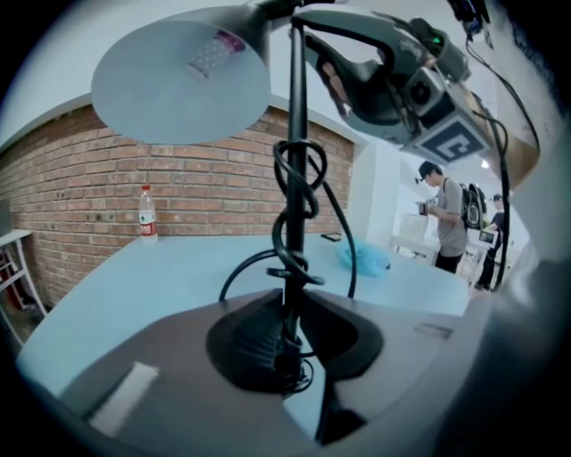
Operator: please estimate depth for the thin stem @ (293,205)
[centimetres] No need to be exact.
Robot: Roughly 9 centimetres.
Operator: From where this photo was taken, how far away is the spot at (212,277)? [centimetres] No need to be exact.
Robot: Roughly 31 centimetres.
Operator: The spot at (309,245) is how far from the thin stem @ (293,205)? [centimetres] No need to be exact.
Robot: I'd say 56 centimetres.
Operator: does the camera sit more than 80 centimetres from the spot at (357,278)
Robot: No.
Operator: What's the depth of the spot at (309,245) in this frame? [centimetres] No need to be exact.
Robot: Looks like 63 centimetres.
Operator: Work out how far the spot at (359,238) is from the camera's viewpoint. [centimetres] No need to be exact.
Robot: Somewhere near 86 centimetres.
